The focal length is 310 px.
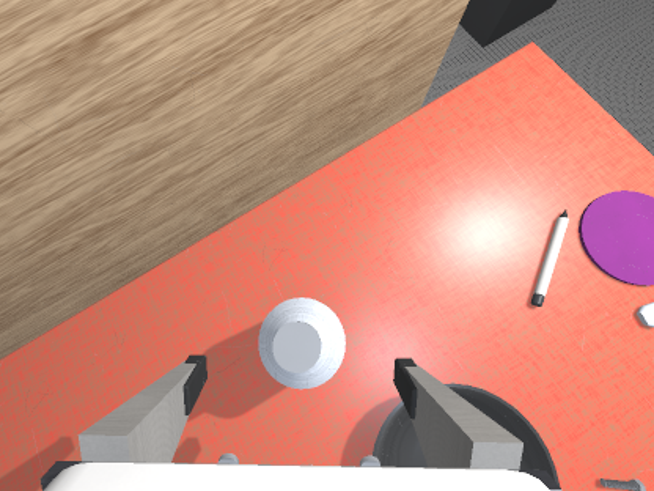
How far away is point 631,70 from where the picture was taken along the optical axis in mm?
1434

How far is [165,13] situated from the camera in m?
0.229

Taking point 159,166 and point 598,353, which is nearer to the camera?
point 598,353

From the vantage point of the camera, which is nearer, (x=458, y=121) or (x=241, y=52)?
(x=241, y=52)

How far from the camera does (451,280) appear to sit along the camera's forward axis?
1.084 ft

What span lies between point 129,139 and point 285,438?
342 mm

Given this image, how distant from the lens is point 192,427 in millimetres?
292

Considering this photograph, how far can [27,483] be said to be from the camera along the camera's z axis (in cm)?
27.7

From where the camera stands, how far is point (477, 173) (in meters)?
0.359

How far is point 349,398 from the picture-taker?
0.990 ft

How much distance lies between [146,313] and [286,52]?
325 mm

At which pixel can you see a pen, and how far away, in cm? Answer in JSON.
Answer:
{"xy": [549, 260], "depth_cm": 32.8}

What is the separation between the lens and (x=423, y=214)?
1.138 feet

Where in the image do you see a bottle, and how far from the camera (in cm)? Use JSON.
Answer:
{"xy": [302, 343], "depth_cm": 18.7}

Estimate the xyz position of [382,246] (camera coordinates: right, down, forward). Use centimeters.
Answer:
(5.9, 0.1, 33.8)

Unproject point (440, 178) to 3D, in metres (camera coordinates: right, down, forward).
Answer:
(0.126, -0.075, 0.357)

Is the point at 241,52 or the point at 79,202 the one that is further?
the point at 79,202

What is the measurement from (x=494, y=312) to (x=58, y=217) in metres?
0.495

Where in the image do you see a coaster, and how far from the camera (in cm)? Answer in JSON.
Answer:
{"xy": [634, 238], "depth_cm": 33.9}

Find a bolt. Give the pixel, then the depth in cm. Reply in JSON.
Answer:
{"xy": [624, 485], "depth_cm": 28.5}

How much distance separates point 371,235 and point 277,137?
8.99 inches
